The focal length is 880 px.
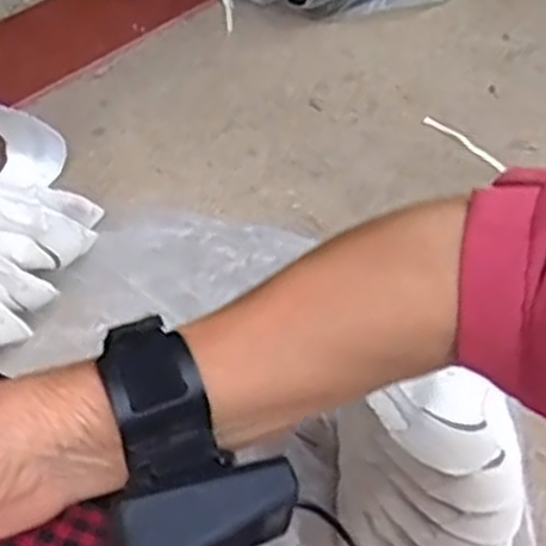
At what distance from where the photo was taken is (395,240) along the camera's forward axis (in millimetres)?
358

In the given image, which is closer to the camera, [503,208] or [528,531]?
[503,208]

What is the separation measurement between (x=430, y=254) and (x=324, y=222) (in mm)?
755

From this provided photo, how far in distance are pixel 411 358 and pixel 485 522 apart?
1.437ft

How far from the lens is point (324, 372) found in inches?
13.82

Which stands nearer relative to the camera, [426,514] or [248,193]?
[426,514]

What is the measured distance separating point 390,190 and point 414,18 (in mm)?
396

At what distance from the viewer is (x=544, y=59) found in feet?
4.52

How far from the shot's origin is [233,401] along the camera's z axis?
0.34 metres

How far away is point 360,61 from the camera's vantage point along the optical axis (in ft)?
4.44

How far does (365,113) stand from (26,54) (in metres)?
0.51

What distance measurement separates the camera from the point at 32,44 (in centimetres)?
126.5

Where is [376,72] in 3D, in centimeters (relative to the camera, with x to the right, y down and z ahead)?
(15.8, -30.8, 134.1)

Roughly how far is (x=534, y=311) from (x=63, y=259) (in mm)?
665

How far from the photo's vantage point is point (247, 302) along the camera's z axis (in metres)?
0.35

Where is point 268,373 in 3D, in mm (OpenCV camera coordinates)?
(-2, 38, 345)

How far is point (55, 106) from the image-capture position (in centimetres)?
116.0

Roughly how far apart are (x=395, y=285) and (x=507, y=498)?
0.45 metres

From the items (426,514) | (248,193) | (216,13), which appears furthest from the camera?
(216,13)

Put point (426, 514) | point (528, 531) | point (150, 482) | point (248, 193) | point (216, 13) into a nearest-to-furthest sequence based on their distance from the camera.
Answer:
point (150, 482)
point (426, 514)
point (528, 531)
point (248, 193)
point (216, 13)

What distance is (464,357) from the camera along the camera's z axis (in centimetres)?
37.1

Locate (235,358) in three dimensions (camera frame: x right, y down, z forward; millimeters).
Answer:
(-15, 32, 342)

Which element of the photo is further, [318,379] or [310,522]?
[310,522]
